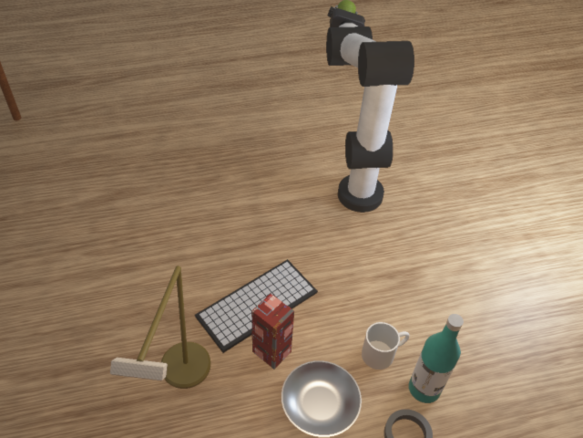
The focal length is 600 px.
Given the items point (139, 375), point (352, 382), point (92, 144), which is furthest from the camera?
point (92, 144)

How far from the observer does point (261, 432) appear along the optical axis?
134.6cm

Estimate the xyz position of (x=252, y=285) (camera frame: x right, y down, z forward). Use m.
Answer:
(-0.103, 0.175, 1.587)

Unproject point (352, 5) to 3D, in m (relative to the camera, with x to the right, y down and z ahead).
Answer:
(0.190, -0.671, 1.897)

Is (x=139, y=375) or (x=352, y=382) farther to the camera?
(x=352, y=382)

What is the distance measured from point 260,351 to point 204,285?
26.8 cm

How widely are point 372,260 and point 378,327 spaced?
0.27 m

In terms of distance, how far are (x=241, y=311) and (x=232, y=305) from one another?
0.101ft

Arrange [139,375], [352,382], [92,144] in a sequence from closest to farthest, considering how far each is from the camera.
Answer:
[139,375]
[352,382]
[92,144]

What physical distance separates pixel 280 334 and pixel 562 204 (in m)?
1.03

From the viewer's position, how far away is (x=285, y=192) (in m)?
1.84

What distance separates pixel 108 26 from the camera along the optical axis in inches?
94.94

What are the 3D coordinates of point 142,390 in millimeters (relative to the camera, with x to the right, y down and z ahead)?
(-350, 401, 1398)

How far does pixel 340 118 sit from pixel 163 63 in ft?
2.35

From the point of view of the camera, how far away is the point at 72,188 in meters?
1.81

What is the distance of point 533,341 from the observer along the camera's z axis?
1.53 meters

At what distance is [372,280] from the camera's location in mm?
1634

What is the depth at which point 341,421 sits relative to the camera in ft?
4.46

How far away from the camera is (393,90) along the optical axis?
4.916ft

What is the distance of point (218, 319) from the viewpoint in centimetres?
151.3

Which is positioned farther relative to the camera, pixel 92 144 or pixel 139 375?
pixel 92 144

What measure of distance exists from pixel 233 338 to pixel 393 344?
39.1 cm
